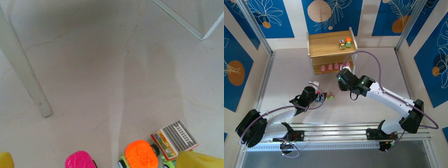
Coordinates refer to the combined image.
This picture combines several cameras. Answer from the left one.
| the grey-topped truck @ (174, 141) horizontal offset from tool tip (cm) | right by 7.6 |
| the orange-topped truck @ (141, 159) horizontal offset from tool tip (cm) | right by 4.2 |
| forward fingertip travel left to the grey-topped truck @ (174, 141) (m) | 0.051 |
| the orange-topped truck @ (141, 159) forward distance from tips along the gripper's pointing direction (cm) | 3.8 |
